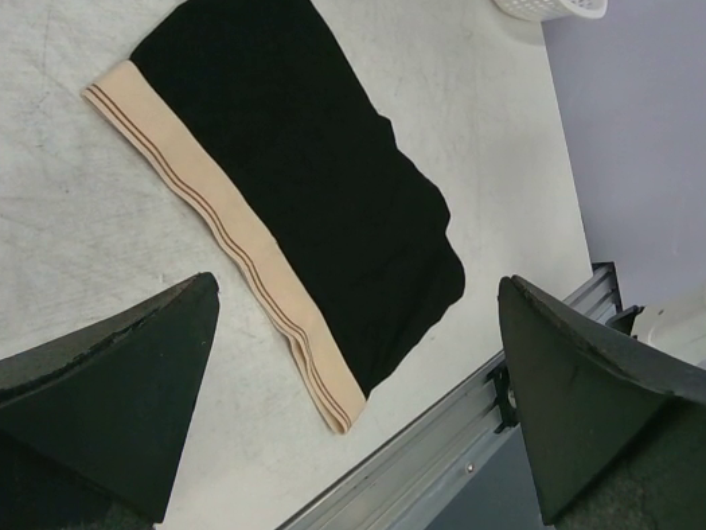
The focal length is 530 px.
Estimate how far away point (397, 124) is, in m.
0.500
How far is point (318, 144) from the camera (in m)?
0.413
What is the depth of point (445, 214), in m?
0.520
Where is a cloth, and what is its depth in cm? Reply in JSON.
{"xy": [241, 100], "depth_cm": 36.6}
